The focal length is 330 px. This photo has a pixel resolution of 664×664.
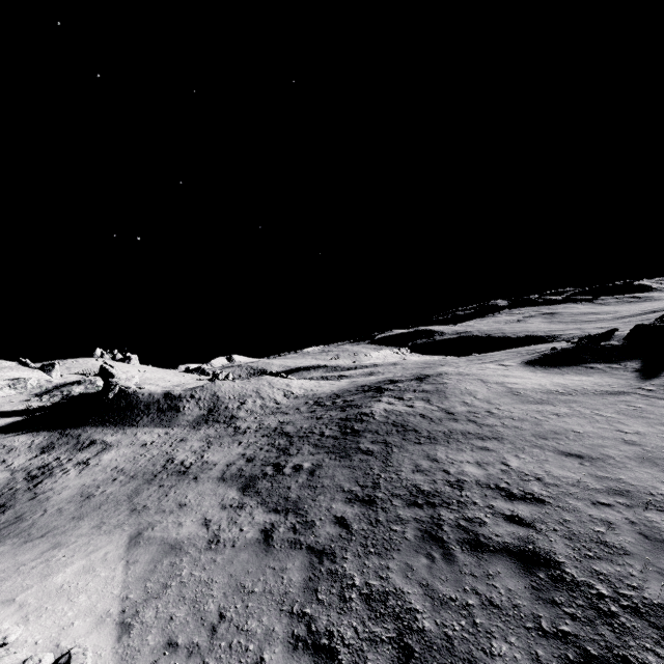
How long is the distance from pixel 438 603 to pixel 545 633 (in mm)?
1566

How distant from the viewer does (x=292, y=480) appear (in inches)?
455

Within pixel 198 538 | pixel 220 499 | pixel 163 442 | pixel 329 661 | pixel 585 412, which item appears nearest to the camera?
pixel 329 661

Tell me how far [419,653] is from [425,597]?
986mm

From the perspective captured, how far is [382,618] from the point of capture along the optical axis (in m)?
5.64

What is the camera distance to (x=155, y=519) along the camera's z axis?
34.3 feet

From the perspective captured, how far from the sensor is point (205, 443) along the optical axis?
20125 millimetres

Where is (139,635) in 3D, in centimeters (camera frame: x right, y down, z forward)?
(-358, 564, 617)

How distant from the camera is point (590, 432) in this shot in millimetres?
11359

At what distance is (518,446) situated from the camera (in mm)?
11133

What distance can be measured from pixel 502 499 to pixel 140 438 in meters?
24.3

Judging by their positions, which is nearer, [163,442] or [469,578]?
[469,578]

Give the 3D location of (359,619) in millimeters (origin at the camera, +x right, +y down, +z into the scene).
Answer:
(472, 4946, 5703)

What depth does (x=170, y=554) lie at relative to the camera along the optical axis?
8414mm

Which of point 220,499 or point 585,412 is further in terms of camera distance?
point 585,412

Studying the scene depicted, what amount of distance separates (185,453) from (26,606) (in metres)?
11.9

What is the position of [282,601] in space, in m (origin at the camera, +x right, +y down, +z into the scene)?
(-0.95, 5.17, 6.38)

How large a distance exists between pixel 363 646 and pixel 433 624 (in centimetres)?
117

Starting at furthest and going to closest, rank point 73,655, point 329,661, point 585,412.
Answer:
point 585,412 → point 73,655 → point 329,661

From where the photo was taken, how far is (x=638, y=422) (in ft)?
38.7

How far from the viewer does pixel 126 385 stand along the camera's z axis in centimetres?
3478

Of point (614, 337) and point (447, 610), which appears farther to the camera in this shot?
point (614, 337)

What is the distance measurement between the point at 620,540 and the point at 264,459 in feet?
39.1
